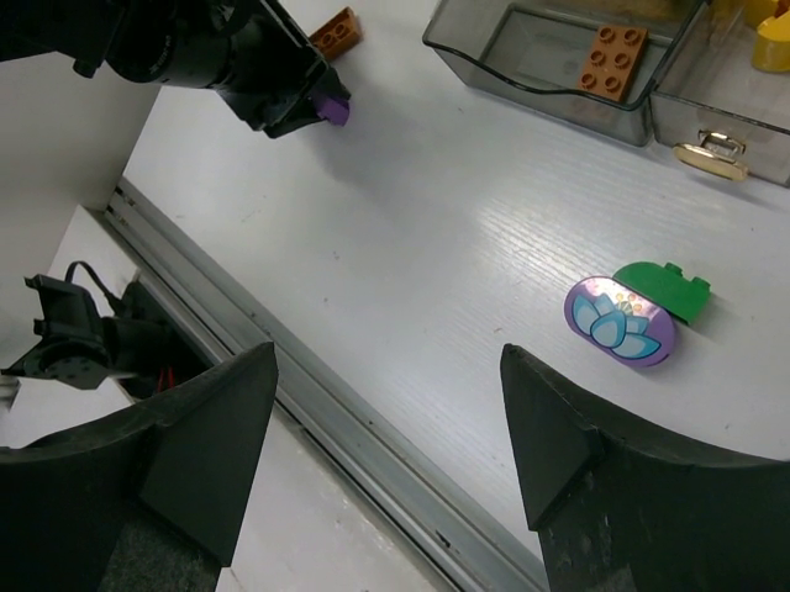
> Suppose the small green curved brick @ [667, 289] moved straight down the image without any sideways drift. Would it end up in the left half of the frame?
no
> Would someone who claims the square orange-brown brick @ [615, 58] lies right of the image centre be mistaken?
no
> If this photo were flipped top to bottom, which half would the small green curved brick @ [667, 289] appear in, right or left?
right
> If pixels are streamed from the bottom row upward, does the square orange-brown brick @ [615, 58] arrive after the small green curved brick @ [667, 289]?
yes
